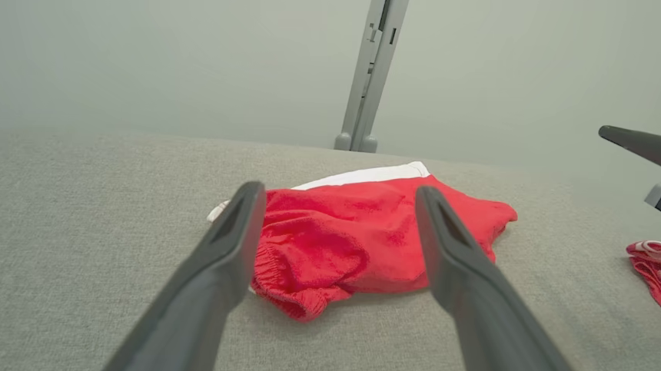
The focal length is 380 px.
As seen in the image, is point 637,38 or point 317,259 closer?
point 317,259

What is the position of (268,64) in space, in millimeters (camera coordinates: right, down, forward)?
(-132, -263, 806)

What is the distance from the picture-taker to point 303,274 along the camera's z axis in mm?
268

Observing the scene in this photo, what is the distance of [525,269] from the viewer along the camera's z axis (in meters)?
0.381

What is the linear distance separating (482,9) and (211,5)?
0.583m

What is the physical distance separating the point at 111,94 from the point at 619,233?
0.930 m

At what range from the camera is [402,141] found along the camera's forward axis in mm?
976

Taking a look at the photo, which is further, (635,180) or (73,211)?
(635,180)

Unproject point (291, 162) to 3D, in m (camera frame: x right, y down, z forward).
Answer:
(-0.048, -0.030, 0.478)

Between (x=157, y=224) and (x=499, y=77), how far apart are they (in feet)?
2.880

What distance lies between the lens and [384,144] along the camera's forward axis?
3.173ft

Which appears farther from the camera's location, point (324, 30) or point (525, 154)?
point (525, 154)

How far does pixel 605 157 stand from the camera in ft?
3.671

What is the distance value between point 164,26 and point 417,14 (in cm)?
52.7

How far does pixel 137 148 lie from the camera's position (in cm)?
43.7

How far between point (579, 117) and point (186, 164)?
1.054 meters

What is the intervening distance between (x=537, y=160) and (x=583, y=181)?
45.1 cm

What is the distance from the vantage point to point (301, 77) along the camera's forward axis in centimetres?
83.4

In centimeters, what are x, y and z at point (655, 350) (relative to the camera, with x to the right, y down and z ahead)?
(29.4, 15.0, 33.3)

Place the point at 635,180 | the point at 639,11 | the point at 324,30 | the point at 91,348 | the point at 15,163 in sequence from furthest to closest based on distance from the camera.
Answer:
the point at 635,180 > the point at 639,11 > the point at 324,30 > the point at 15,163 > the point at 91,348

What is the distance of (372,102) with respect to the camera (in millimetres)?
899

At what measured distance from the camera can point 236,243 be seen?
0.264 feet

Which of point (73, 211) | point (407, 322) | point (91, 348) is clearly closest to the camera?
point (91, 348)
